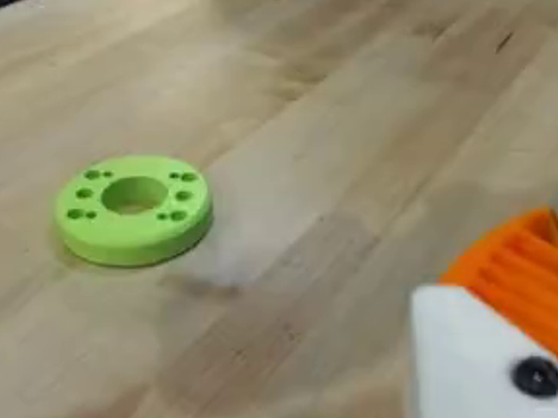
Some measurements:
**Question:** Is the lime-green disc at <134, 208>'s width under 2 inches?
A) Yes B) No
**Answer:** B

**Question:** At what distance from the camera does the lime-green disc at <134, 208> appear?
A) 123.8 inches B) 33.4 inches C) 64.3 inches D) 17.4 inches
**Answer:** D

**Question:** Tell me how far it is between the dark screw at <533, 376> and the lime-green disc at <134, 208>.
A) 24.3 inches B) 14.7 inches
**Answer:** B

